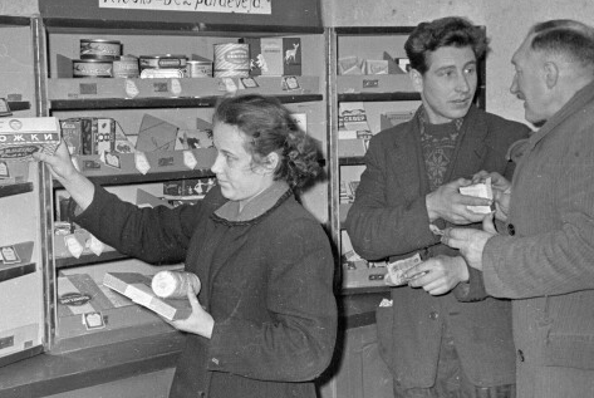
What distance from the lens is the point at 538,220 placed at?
114 inches

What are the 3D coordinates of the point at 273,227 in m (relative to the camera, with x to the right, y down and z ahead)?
(-0.07, 0.08, 2.70)

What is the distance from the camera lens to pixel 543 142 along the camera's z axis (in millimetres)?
2935

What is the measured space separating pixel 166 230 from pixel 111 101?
72 cm

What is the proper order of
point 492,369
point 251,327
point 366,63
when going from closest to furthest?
point 251,327, point 492,369, point 366,63

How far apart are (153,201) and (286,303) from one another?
5.48 feet

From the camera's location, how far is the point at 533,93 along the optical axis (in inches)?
118

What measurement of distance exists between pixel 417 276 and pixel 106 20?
1526 millimetres

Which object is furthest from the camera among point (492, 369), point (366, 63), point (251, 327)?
point (366, 63)

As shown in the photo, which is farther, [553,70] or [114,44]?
[114,44]

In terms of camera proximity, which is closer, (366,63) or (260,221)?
(260,221)

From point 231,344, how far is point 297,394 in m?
0.31

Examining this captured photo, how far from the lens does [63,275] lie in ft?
12.9

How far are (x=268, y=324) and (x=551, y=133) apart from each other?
1.05 metres

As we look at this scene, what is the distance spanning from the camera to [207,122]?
14.1 feet

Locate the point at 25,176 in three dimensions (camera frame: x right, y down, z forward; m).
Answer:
(-0.98, -0.08, 3.42)

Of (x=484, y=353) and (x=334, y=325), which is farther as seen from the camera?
(x=484, y=353)

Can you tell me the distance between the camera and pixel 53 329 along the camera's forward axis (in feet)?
11.6

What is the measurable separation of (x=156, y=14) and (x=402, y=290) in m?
1.45

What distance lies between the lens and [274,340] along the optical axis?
8.37 ft

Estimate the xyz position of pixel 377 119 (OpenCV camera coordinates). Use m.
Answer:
(0.40, -0.39, 4.76)

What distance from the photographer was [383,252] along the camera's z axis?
344 cm

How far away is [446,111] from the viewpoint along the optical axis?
11.4 ft
